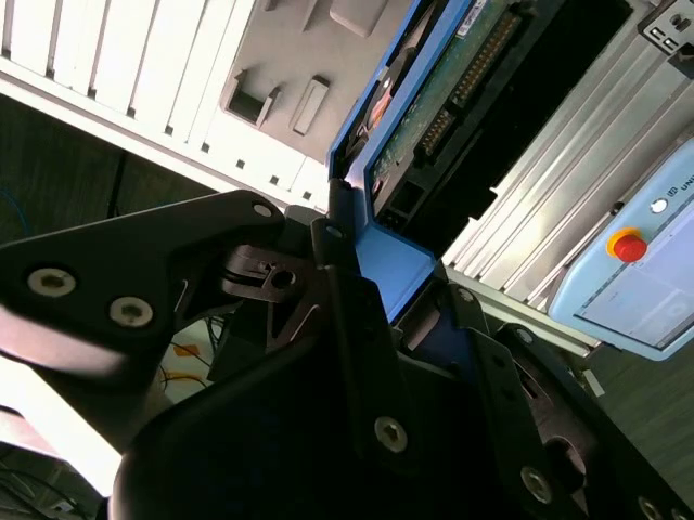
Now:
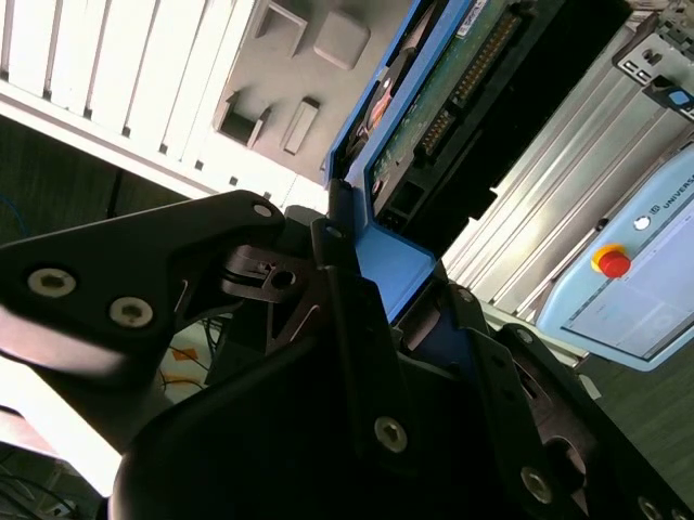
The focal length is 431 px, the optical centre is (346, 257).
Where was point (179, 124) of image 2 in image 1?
[185, 104]
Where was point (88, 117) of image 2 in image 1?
[92, 97]
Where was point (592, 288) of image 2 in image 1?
[606, 274]
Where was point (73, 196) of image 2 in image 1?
[74, 190]
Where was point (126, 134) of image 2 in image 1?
[131, 115]
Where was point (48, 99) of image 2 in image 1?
[51, 77]
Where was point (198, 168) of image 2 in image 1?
[205, 150]
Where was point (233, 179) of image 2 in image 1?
[240, 162]
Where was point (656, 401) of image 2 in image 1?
[660, 398]
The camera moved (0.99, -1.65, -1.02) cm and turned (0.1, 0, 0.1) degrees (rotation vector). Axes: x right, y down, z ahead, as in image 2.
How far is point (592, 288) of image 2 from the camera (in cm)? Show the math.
Match in image 1: (606, 274)
Lens distortion: small
With the camera's turn undone = (606, 274) rotated by (-0.1, 0, -0.1) degrees = (606, 274)
Disparity in x = 606 - 592 = 14 px
Pixels from centre = 606 - 346 = 260 px
Depth = (focal length · move right - pixels from centre · move ahead) / disparity = (431 · 0.99 - 260 · (-1.02)) / 14 = (426.69 - (-265.2)) / 14 = 691.89 / 14 = 49.4 cm
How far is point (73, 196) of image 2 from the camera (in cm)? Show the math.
Match in image 1: (74, 190)
Lens distortion: small
With the camera's turn undone = (74, 190) rotated by (-0.1, 0, -0.1) degrees = (74, 191)
Disparity in y = 191 - 196 = -5 px, too small to triangulate
Estimated depth ≈ 136.6 cm
